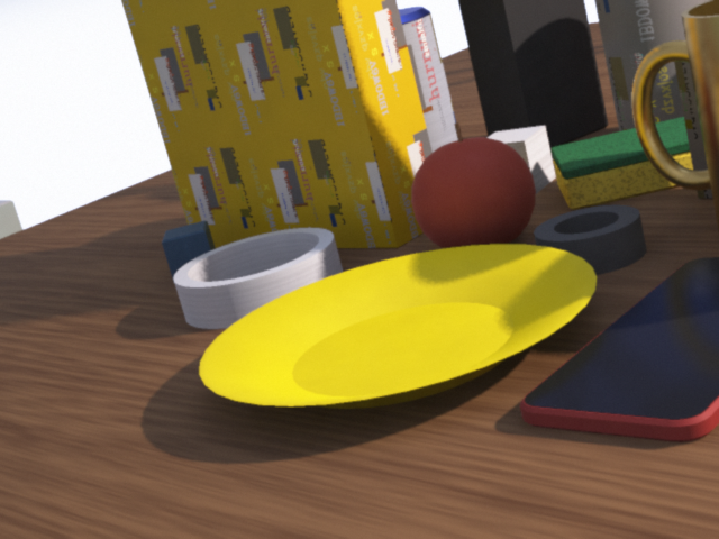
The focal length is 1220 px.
**Question:** Please tell me whether the cube located at (187, 244) or the plate located at (398, 327) is farther from the camera.
**Answer:** cube

**Question:** Tell me the distance from the camera to point (336, 8). Use centimetres. Roughly is fine. Digits only.
**Answer:** 67

**Question:** Compute the depth of point (298, 23) in camera coordinates. Use centimetres. Roughly is fine. Digits only.
**Answer:** 69

